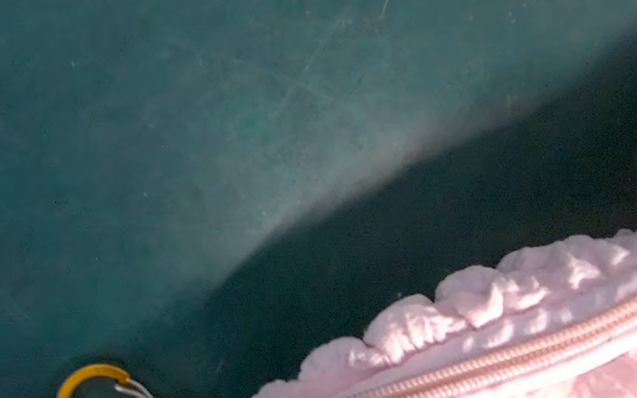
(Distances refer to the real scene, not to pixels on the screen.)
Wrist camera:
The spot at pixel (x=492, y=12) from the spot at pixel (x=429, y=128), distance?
42 mm
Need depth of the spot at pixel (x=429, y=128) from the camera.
151 mm
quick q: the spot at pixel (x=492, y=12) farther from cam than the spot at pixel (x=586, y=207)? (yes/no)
no
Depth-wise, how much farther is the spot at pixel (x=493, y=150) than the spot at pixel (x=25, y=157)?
49 mm
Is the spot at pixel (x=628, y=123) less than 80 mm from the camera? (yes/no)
no
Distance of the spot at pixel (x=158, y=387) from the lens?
130 mm
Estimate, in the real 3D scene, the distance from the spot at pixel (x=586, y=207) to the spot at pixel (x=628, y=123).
35 mm
